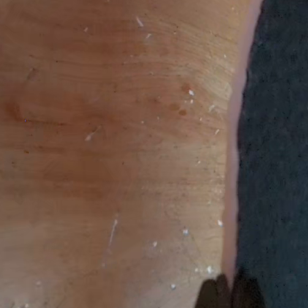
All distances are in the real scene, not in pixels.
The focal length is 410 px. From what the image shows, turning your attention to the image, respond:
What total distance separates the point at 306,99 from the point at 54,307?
12.7cm

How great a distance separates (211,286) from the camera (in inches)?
3.76

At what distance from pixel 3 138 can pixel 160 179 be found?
0.227ft

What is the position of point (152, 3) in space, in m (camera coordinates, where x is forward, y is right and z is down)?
(0.193, 0.000, -0.068)

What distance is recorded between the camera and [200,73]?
0.207m

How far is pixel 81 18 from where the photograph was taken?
0.587ft

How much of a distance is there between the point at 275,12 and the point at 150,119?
0.103 metres

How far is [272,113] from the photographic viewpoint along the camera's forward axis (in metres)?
0.104

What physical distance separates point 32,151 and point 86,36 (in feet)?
0.162

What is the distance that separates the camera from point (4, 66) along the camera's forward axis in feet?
0.549

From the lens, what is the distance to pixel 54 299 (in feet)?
0.599

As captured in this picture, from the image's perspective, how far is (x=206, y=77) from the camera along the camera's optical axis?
0.209 metres

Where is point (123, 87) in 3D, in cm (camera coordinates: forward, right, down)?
(18.9, -1.2, -2.9)

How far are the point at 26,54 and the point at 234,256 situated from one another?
114mm

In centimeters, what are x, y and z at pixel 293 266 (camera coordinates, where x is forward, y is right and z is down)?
(11.4, 3.8, 2.8)

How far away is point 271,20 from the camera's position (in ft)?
0.328

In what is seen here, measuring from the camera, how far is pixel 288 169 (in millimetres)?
109

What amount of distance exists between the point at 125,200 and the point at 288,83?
0.346 ft
